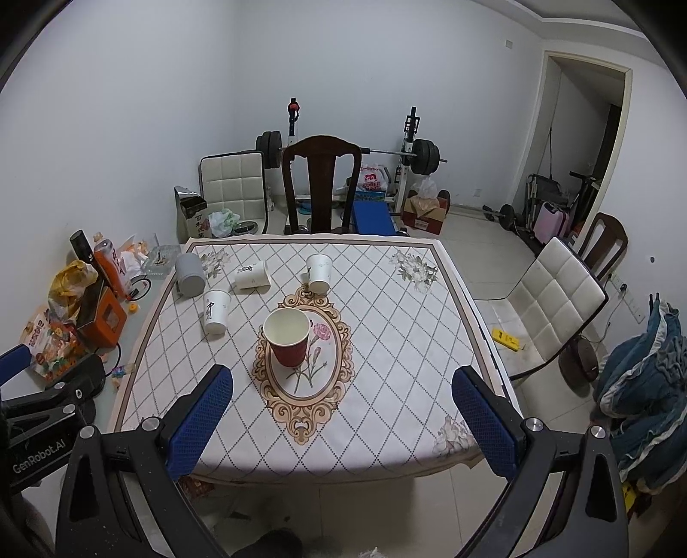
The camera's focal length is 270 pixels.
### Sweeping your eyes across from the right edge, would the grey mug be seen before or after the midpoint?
After.

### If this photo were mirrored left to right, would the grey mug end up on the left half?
No.

